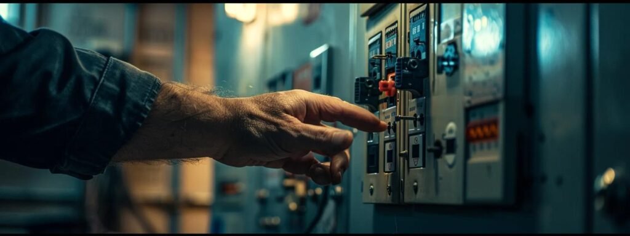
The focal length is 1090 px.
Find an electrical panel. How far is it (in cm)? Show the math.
Location: (442, 103)
Edges: (442, 5), (442, 203)
Apparent size = 203 - 5 = 198 px
Physical size ~ 27.0 cm
Distance from the camera = focal length * physical size / apparent size = 1090 * 27.0 / 198 = 148.6 cm
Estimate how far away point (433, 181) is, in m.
1.500
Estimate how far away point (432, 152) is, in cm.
149.8
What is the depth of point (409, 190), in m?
1.573
